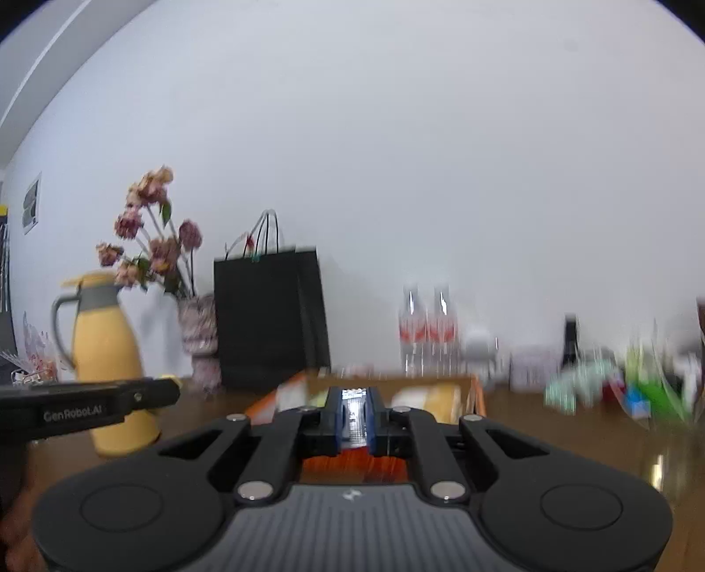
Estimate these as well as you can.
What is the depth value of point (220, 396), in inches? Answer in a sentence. Seen from the camera, point (220, 396) lies at a depth of 28.1 in.
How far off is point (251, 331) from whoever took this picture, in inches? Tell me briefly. Point (251, 331) sits 28.1 in from the camera.
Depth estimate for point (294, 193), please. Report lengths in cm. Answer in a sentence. In this image, the depth of point (294, 193) is roughly 75.4 cm.
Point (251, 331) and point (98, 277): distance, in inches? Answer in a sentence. A straight line from point (251, 331) to point (98, 277) would be 14.4 in long.
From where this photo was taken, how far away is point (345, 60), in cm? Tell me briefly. Point (345, 60) is at a depth of 65.7 cm.
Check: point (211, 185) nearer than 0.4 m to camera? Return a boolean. False
